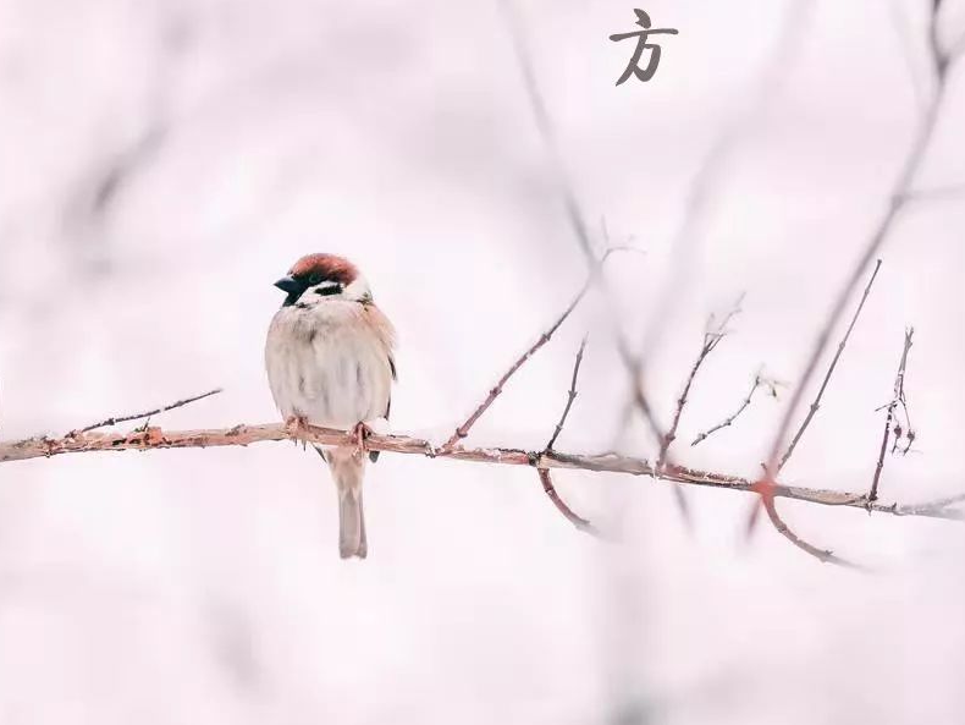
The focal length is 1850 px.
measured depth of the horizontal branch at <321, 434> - 795mm.
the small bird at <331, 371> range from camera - 853mm.
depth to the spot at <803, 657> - 783mm.
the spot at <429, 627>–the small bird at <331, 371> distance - 135mm.
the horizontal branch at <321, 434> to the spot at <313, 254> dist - 78mm.
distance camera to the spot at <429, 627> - 785mm.
